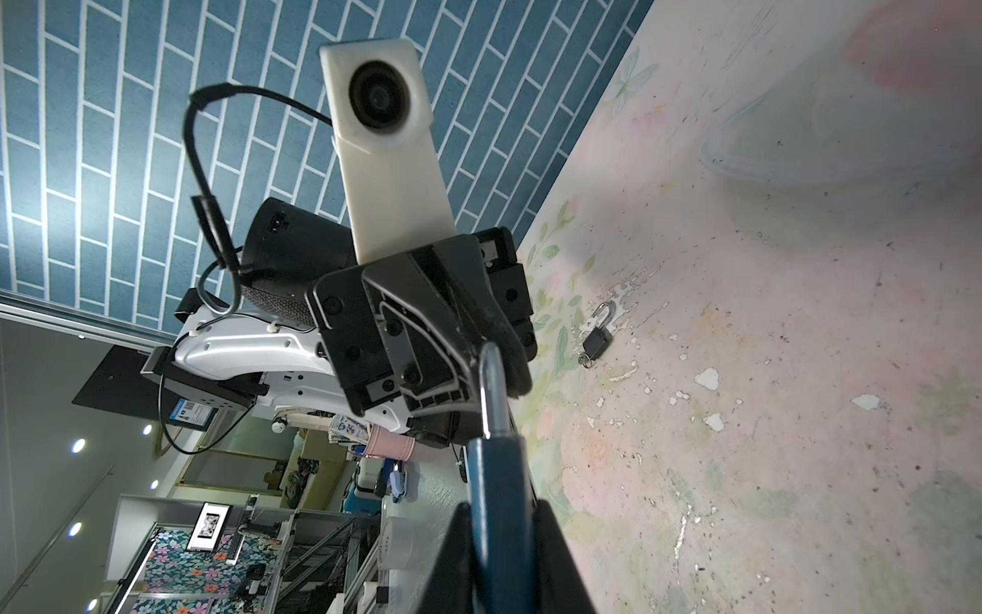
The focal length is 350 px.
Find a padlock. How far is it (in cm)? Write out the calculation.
Position in the image: (598, 340)
Opposite edges: (587, 367), (612, 301)
Span in the image = √((612 − 587)² + (367 − 301)²) = 71 px
Real span ≈ 8.4 cm
Distance = focal length × real span ÷ span in the image = 350 × 8.4 ÷ 71 = 41.4 cm
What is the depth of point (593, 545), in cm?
35.5
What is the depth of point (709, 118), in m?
0.40
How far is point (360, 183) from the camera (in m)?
0.13
